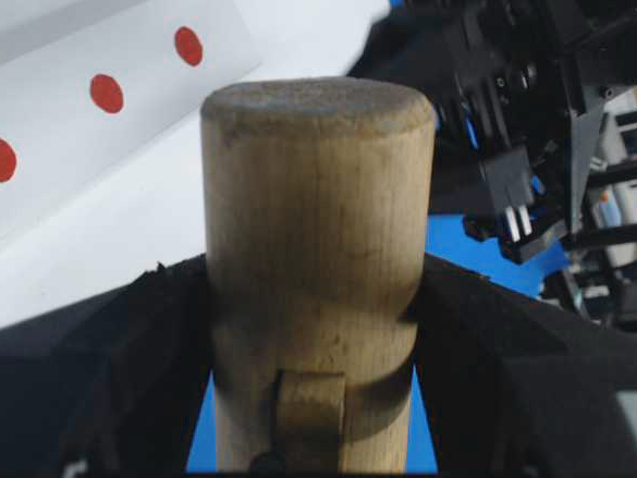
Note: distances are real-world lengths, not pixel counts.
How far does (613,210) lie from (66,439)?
10.732 ft

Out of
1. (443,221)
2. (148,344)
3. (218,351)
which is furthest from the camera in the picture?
(443,221)

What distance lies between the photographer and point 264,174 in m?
0.103

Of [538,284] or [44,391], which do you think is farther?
[538,284]

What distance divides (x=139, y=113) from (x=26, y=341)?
0.775 ft

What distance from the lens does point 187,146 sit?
36.6 cm

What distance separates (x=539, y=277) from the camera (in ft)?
2.471

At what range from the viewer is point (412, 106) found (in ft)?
0.360

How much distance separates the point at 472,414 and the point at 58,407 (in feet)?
0.199

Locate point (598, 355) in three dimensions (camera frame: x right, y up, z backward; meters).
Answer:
(0.037, -0.016, -0.093)

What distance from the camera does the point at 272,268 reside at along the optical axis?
0.109 meters

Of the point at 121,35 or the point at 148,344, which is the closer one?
the point at 148,344

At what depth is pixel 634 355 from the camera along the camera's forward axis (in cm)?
9.4

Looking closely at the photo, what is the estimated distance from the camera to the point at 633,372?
8.9 centimetres

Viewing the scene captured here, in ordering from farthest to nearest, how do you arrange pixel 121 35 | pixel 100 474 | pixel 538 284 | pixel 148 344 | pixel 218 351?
pixel 538 284 → pixel 121 35 → pixel 218 351 → pixel 148 344 → pixel 100 474

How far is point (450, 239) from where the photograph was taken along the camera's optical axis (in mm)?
601

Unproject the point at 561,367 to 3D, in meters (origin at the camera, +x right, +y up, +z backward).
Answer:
(0.032, -0.017, -0.091)

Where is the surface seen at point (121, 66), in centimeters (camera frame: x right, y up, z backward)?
(-9.0, 7.8, -31.4)

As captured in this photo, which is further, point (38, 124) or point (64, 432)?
point (38, 124)

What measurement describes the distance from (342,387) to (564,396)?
0.037m

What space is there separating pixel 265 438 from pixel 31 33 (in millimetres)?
238

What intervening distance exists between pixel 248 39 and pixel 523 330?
0.322 meters

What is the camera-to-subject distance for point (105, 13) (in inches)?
12.45
